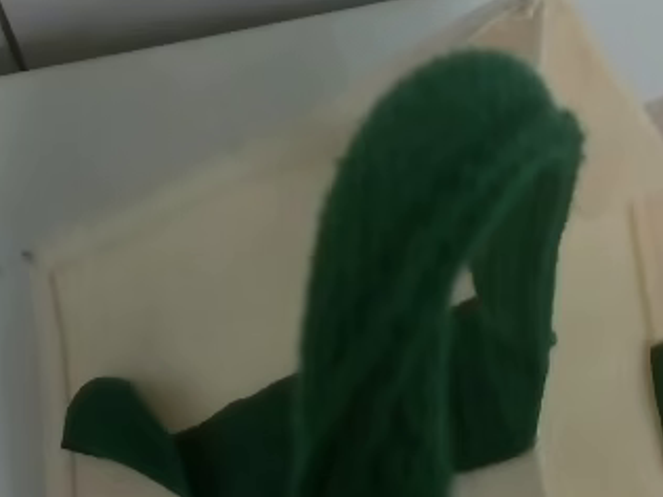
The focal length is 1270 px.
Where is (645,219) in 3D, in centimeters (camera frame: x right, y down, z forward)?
(11.6, -1.1, 47.1)

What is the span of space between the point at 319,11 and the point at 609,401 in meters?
0.203

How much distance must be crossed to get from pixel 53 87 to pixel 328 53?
0.105m

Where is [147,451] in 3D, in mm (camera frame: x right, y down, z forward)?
(-62, 69, 426)

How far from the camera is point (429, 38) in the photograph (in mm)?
500

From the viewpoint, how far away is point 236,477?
0.417m

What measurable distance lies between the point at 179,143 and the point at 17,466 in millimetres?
134

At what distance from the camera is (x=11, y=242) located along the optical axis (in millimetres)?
472

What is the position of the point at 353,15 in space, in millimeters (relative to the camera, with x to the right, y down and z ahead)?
(9, -90, 502)

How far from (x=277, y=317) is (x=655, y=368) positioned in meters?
0.136

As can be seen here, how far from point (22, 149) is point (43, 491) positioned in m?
0.128

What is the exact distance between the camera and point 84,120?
1.596 feet

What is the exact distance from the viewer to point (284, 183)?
47.6cm

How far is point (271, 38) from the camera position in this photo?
0.498m

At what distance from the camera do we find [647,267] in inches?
18.34

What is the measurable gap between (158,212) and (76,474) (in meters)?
0.100

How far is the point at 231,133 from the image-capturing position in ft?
1.599

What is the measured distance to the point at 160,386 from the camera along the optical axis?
0.454 metres
